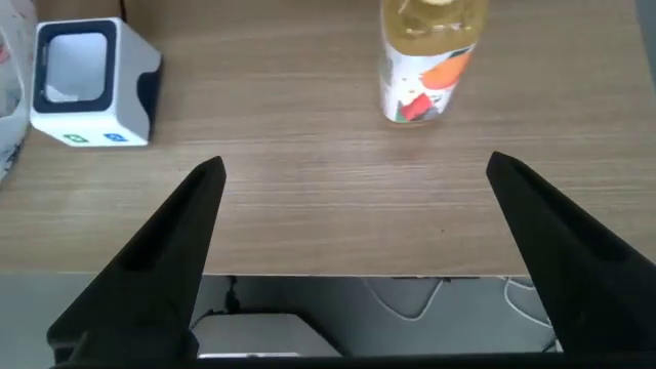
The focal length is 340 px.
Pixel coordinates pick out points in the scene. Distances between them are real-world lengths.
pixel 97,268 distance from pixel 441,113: 15 inches.
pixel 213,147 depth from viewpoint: 14 inches.
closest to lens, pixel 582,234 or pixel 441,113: Pixel 582,234.
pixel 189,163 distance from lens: 14 inches.
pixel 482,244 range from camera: 12 inches.
